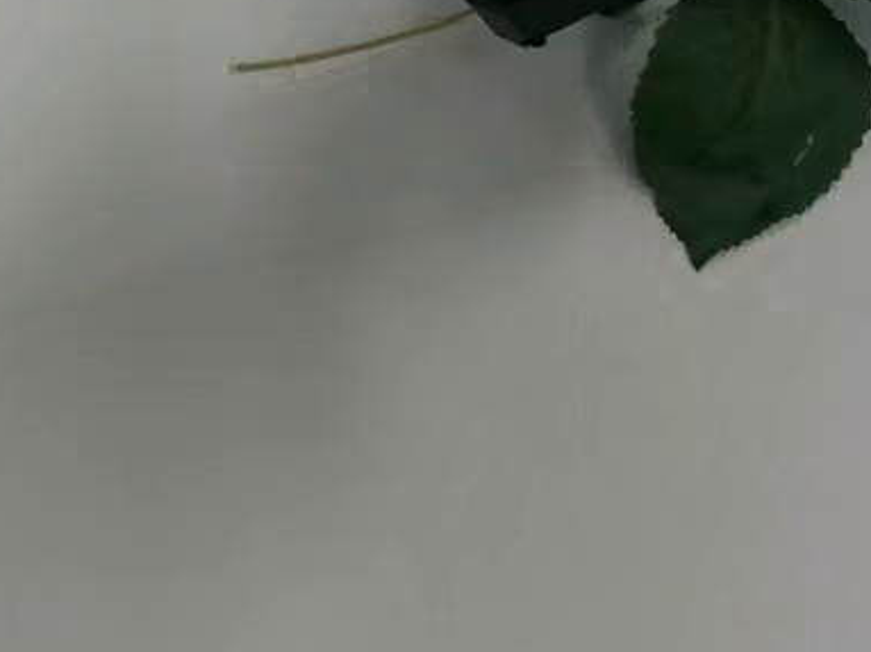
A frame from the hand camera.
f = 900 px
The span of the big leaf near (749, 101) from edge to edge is 0.087 metres.
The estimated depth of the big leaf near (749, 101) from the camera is 0.309 metres.
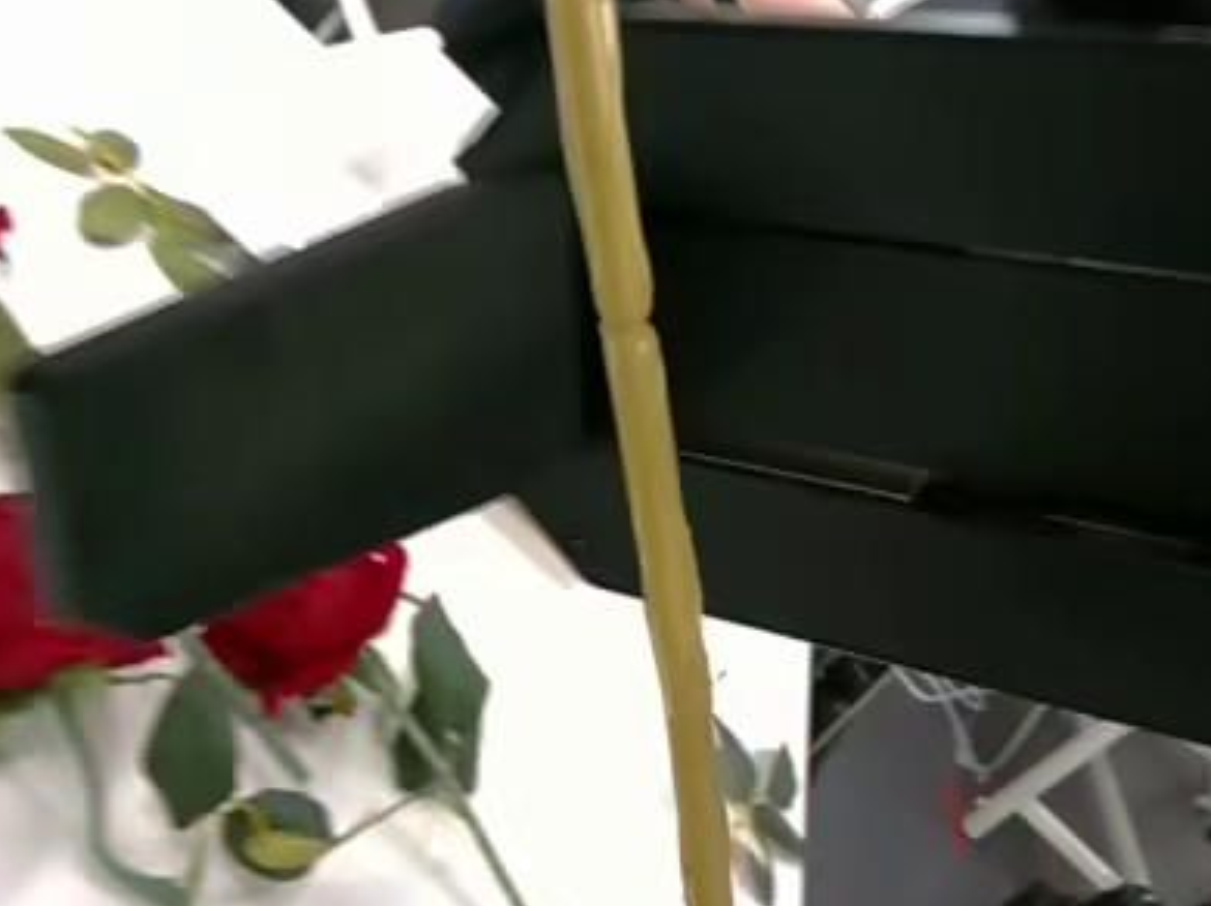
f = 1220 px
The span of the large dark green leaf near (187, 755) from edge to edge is 0.028 metres.
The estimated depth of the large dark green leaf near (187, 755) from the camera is 0.399 metres.
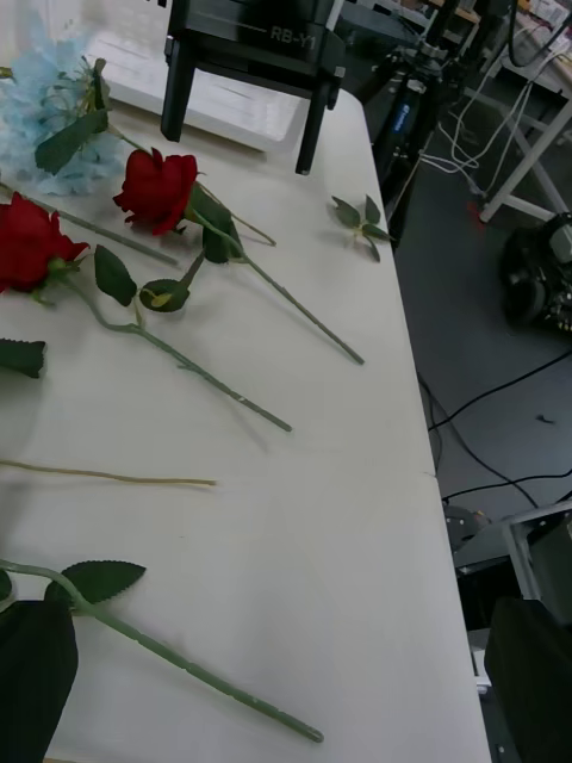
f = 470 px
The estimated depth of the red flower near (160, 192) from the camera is 0.442 metres.
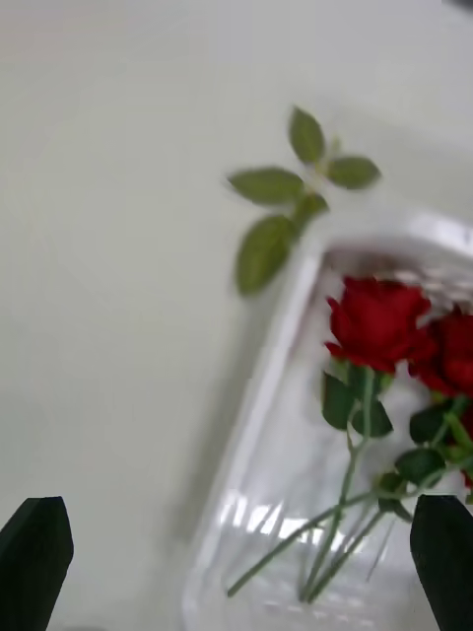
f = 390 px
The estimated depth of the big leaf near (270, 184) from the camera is 0.311 metres.
